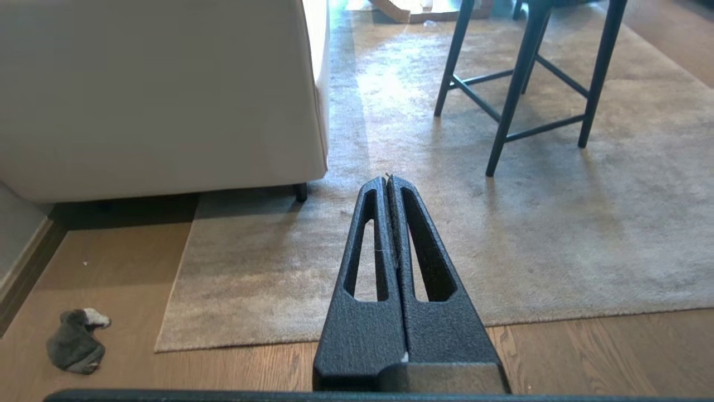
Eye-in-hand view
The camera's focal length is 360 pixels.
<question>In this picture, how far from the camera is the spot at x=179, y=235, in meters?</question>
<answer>1.079 m</answer>
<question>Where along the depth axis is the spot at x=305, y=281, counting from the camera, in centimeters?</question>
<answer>94.8 cm</answer>
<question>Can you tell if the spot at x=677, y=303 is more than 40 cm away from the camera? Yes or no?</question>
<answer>Yes</answer>
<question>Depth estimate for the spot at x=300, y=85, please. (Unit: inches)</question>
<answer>30.4 in</answer>
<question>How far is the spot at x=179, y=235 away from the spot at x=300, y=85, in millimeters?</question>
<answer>623 mm</answer>
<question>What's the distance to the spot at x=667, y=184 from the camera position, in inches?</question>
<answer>43.8 in</answer>
